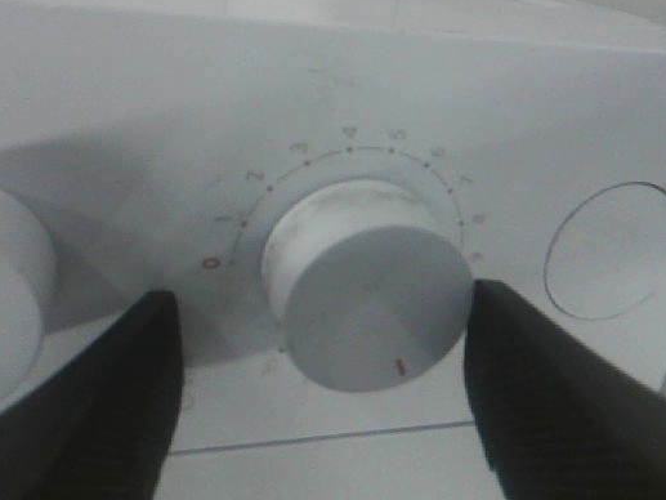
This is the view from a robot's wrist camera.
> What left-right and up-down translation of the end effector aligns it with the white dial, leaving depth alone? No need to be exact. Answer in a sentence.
Move the gripper 0.01 meters right and 0.01 meters up.
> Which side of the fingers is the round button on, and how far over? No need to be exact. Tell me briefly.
Something like 0.07 meters right.
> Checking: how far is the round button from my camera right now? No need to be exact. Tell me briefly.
Depth: 0.14 meters.
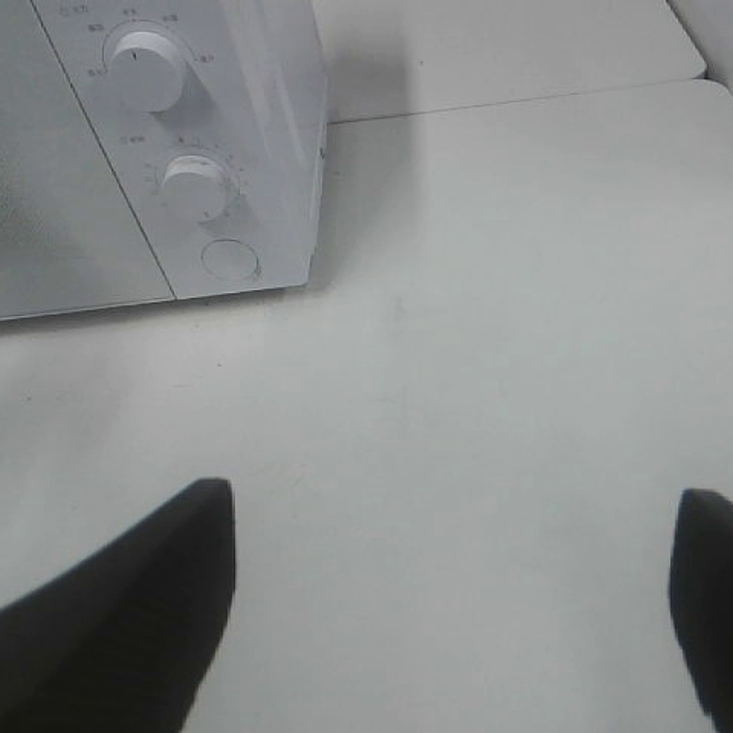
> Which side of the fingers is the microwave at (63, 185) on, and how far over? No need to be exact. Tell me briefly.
Something like 0.22 meters left.
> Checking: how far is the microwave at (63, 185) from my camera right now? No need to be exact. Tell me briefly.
Depth: 0.45 meters.
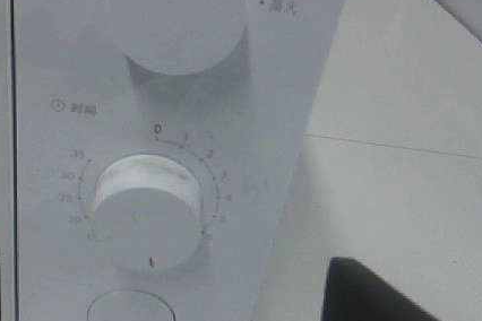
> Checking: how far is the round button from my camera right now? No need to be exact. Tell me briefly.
Depth: 0.22 meters.
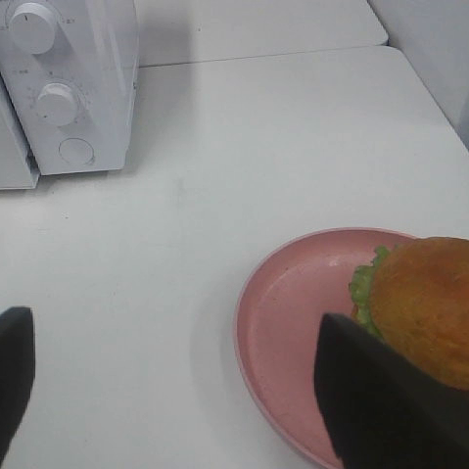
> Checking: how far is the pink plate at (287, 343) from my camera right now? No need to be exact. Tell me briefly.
Depth: 0.38 meters.
